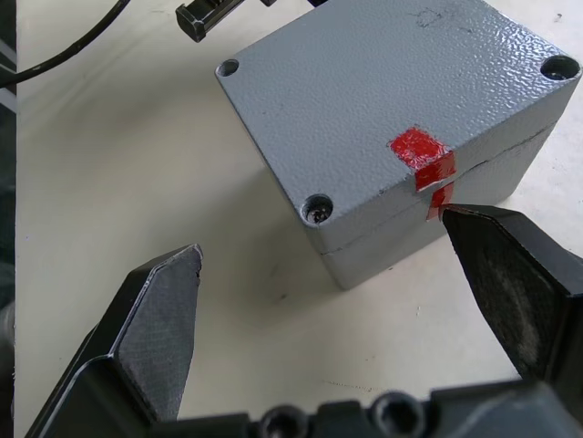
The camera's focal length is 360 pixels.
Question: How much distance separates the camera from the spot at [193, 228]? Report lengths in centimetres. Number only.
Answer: 16.9

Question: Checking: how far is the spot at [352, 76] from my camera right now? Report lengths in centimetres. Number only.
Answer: 10.6

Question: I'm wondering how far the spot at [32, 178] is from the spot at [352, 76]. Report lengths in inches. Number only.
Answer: 8.2

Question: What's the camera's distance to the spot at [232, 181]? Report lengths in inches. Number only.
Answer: 6.9

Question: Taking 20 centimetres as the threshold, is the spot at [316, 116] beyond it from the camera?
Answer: nope

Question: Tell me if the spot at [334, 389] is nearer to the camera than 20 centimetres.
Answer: yep

